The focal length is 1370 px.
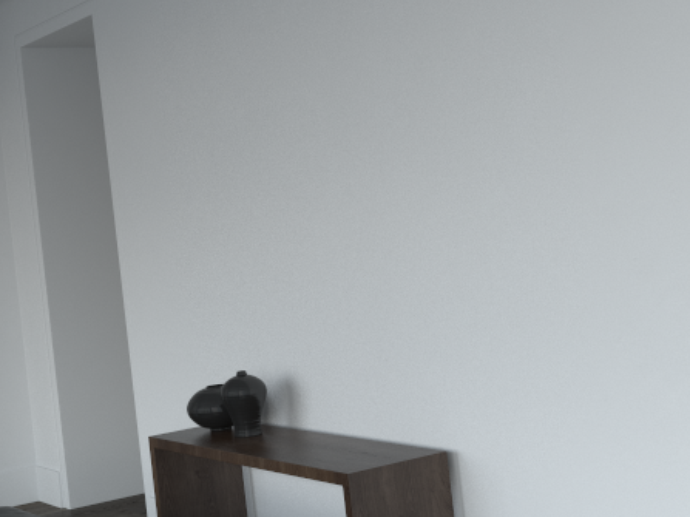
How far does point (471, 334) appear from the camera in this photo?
14.0 ft

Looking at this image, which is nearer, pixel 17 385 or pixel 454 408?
pixel 454 408

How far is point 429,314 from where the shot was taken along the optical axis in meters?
4.43

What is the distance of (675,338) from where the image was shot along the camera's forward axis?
11.8 feet

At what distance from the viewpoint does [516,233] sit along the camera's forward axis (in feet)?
13.3

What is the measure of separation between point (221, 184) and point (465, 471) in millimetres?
1674

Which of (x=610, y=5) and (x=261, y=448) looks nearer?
(x=610, y=5)

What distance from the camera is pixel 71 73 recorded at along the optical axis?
7.23 meters

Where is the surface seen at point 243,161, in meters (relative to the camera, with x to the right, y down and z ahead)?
(-0.40, -0.38, 5.28)

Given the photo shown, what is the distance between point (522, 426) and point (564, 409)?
0.20 meters

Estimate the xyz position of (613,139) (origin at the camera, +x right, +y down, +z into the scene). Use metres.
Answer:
(0.71, -0.32, 3.69)

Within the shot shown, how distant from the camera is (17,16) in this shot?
23.1 feet

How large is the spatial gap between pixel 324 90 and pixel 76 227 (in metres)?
2.84

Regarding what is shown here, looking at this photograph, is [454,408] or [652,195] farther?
[454,408]

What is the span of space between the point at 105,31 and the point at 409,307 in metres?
2.43

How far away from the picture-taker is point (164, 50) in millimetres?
5714

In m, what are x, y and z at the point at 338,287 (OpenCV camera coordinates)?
(-0.02, 0.10, 4.84)

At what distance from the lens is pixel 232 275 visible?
5.45 meters

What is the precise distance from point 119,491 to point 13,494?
60cm

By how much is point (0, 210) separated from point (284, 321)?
2.83 metres

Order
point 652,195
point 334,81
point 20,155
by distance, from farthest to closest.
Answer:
point 20,155 → point 334,81 → point 652,195

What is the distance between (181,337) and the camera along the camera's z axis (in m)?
5.88

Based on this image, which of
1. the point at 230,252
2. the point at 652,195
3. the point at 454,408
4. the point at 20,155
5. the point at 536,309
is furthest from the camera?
the point at 20,155
